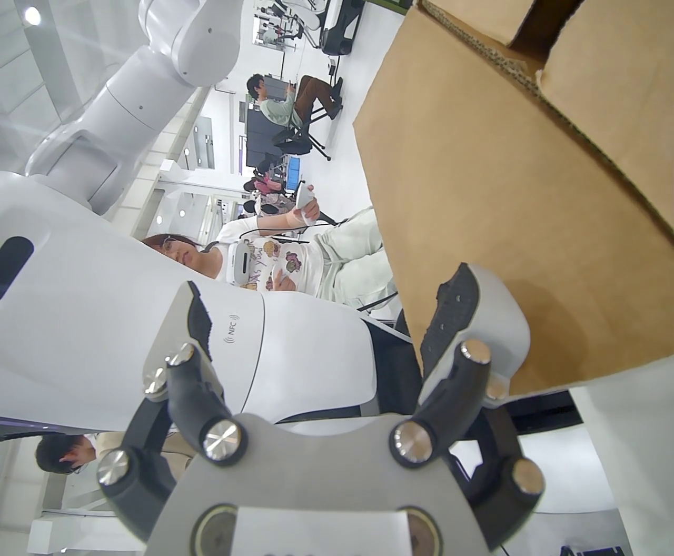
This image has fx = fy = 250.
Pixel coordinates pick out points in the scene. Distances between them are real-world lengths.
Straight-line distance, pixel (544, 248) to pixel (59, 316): 0.365 meters.
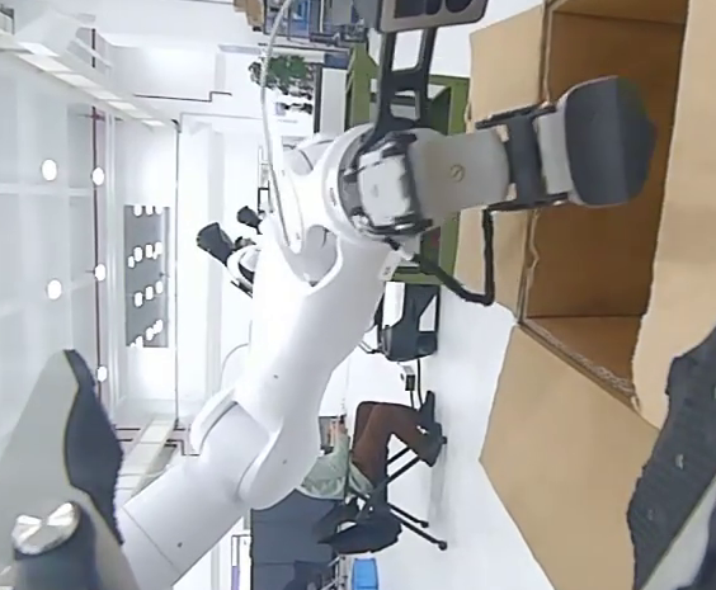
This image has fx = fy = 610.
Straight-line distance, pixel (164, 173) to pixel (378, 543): 4.718 meters.
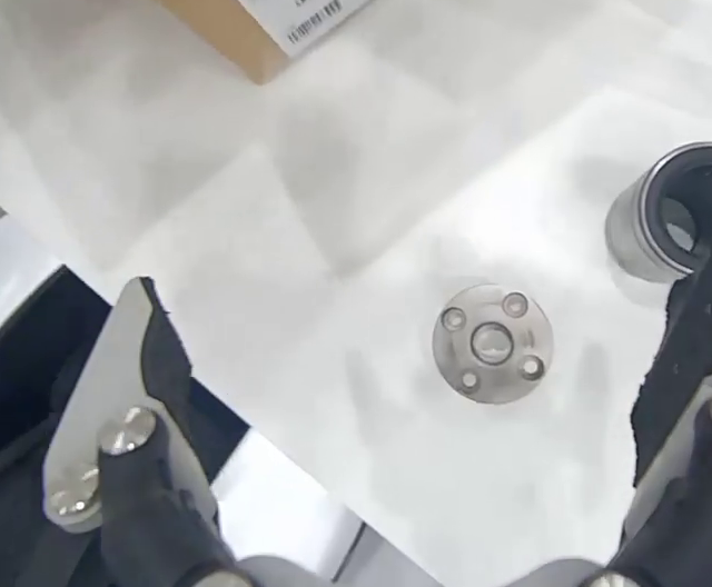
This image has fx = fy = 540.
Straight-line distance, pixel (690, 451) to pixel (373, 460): 0.231 meters.
